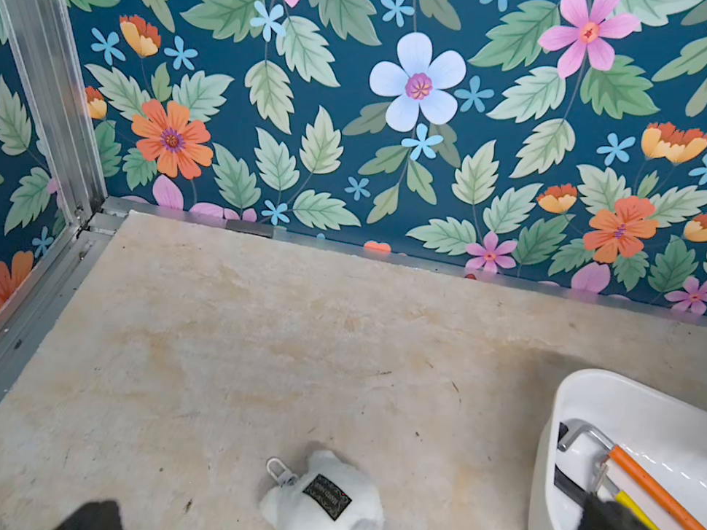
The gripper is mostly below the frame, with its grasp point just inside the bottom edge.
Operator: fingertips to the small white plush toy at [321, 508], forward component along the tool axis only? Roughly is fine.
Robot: 150 mm
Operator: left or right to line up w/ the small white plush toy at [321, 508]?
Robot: left
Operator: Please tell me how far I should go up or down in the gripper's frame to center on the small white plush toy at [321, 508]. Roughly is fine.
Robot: down 197 mm
